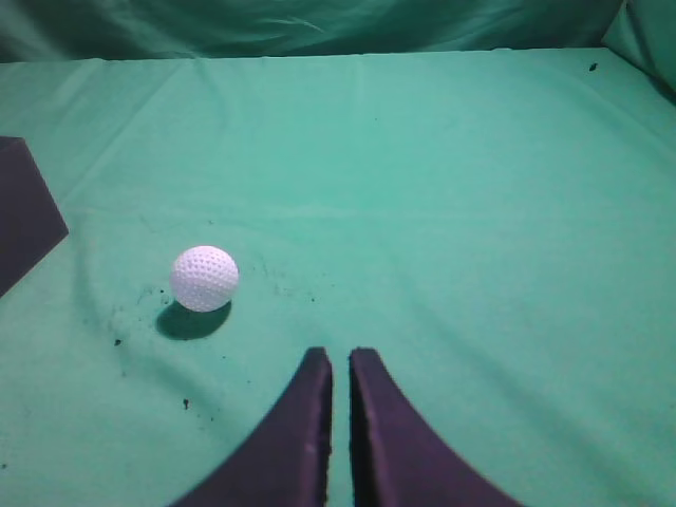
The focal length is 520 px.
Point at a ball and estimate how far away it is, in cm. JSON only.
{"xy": [204, 279], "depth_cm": 29.5}
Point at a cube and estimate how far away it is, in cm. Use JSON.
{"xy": [26, 221], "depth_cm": 35.3}
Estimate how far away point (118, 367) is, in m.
0.288
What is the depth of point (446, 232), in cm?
36.2
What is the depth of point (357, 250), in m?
0.353
